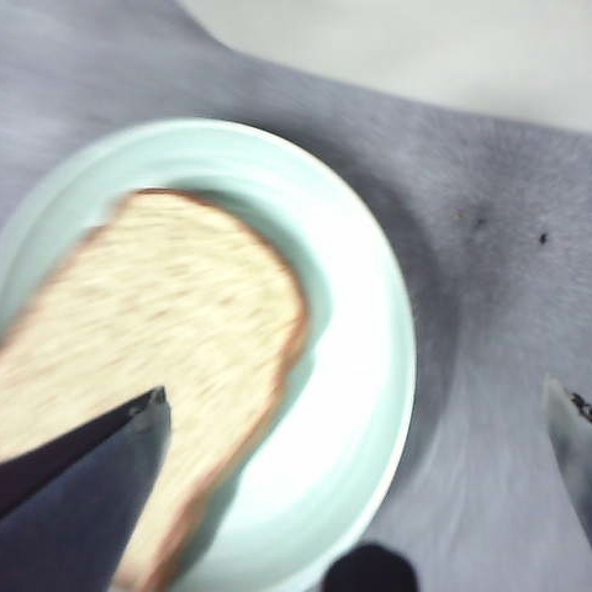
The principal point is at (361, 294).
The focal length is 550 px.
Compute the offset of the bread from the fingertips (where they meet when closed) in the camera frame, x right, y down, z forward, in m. (-0.076, -0.025, 0.092)
